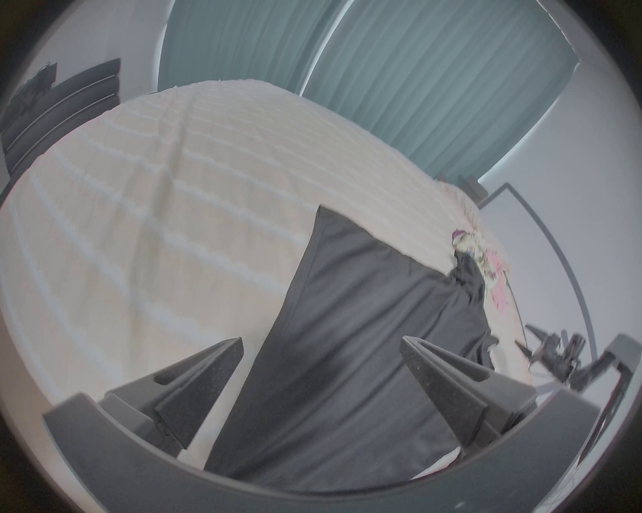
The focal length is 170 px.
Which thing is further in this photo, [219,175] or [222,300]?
[219,175]

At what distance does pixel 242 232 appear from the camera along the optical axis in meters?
0.207

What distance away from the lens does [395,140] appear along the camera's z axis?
4.053ft

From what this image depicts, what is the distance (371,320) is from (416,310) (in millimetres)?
108

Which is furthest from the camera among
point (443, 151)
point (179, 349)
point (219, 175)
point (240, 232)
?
point (443, 151)

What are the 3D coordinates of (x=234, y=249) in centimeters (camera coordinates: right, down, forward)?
(-10.1, -0.8, 19.1)

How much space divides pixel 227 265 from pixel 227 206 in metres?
0.090

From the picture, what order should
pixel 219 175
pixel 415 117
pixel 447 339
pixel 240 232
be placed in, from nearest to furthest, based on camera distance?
1. pixel 240 232
2. pixel 219 175
3. pixel 447 339
4. pixel 415 117

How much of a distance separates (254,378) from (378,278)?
21.6cm

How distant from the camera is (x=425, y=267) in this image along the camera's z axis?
348mm

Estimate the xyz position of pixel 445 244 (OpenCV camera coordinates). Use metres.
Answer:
(0.422, -0.039, 0.505)

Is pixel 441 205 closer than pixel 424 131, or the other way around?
pixel 441 205

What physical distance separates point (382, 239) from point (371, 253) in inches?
2.75

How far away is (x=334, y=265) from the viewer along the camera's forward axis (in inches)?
9.48

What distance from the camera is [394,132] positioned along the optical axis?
3.892 ft

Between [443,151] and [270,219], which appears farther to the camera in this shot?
[443,151]

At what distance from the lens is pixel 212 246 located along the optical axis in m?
0.180

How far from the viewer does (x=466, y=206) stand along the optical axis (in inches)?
36.81

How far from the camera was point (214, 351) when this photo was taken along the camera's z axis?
7.2 cm

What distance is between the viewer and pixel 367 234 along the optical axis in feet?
0.994

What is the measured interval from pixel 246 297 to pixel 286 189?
0.649ft

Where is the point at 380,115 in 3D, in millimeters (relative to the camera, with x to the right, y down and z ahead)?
(477, -1126, 1107)

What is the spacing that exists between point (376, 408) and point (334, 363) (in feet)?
0.262
